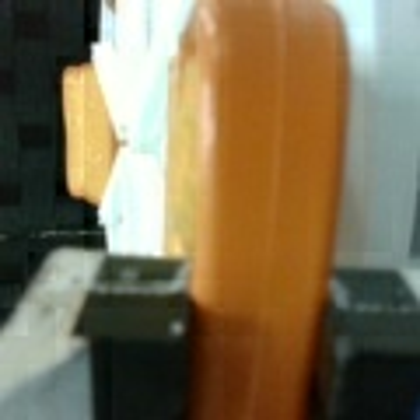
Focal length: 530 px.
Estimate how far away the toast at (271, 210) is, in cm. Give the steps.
Physical size: about 1.4 cm
Edges: (202, 209), (335, 211)
Apparent size = sqrt((335 - 202)^2 + (211 - 209)^2) = 133 px
Distance from the camera = focal length * physical size / apparent size = 530 * 1.4 / 133 = 5.6 cm
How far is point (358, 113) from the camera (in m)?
0.090
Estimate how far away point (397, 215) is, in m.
0.094
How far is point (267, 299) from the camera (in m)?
0.056
